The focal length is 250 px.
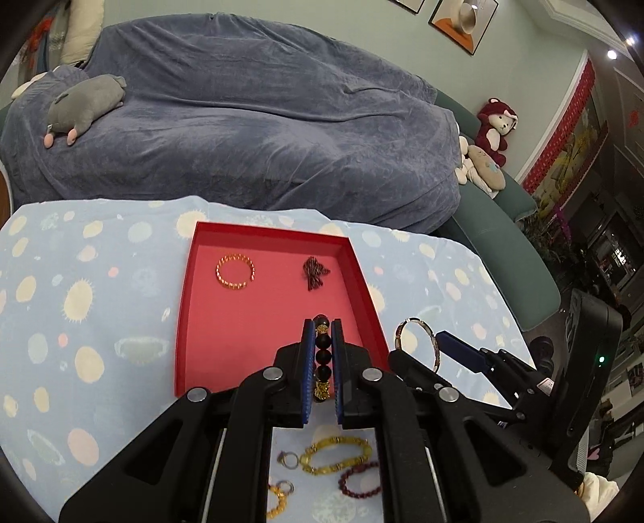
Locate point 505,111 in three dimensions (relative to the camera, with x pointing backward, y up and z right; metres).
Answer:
(-1.398, 1.295, 1.577)

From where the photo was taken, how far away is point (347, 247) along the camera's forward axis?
40.1 cm

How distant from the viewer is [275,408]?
0.216 ft

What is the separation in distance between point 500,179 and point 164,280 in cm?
206.9

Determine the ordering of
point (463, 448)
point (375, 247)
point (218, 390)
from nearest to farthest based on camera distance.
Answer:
point (463, 448)
point (218, 390)
point (375, 247)

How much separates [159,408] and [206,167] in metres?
0.720

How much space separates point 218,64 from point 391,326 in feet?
3.994

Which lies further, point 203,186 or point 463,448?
point 203,186

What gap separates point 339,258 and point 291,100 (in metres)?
0.943

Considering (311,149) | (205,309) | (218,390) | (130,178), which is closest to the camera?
(218,390)

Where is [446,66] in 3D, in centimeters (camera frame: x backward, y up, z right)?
(-125.8, 147.1, 93.7)

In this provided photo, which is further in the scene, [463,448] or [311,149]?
[311,149]

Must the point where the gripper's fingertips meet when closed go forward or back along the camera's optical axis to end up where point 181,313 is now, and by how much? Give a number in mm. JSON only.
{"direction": "forward", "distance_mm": 96}

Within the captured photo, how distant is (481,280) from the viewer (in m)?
0.576

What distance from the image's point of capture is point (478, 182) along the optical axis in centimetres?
148.8

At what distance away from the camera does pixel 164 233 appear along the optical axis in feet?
1.110

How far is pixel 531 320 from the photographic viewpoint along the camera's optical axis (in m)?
0.766

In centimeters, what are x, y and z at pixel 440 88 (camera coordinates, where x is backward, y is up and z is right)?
(-139.9, 132.8, 90.5)

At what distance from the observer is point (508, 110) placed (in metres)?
1.392

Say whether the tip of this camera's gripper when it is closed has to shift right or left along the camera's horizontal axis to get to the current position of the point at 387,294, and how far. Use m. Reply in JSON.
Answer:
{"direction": "right", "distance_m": 0.114}

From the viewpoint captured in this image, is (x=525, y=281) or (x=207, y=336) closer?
(x=207, y=336)

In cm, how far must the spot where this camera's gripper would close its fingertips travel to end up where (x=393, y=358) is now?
7.6

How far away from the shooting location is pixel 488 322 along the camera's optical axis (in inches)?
18.41

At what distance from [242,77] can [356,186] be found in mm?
736

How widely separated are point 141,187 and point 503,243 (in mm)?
1546

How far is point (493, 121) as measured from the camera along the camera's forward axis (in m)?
1.501

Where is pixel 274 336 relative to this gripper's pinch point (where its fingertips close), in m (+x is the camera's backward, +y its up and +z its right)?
(-0.169, -0.060, -0.060)
